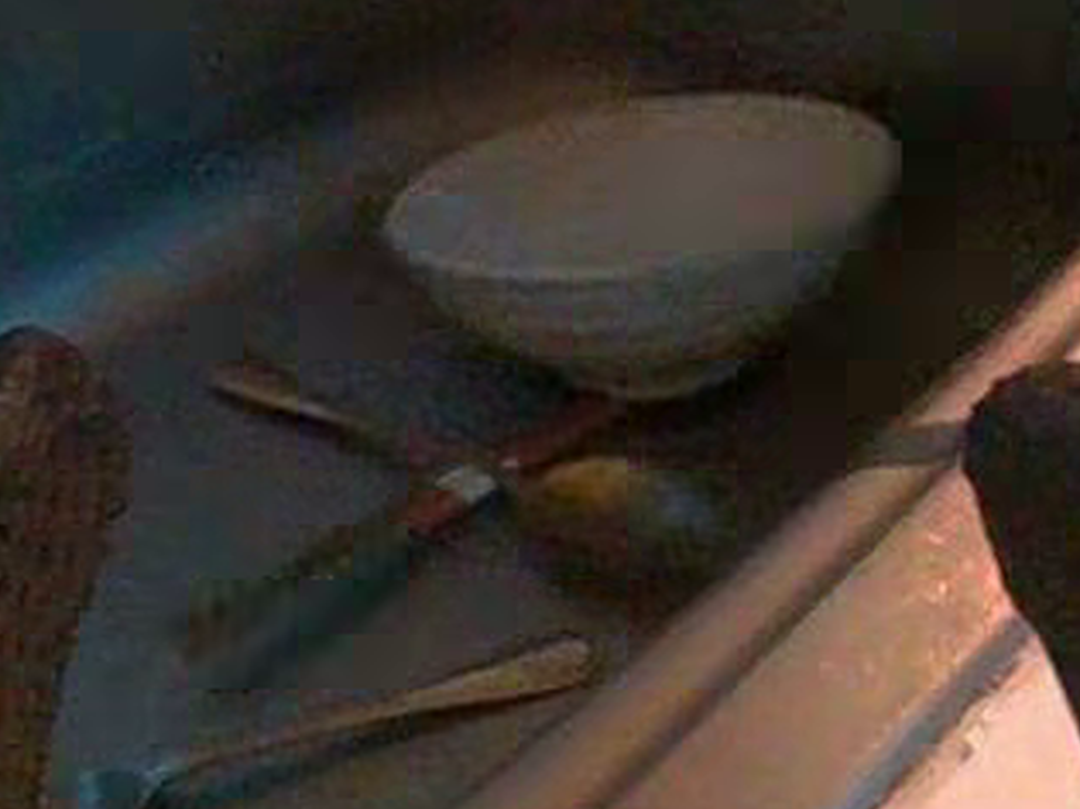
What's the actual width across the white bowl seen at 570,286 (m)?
0.141
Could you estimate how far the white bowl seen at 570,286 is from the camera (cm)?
41.5
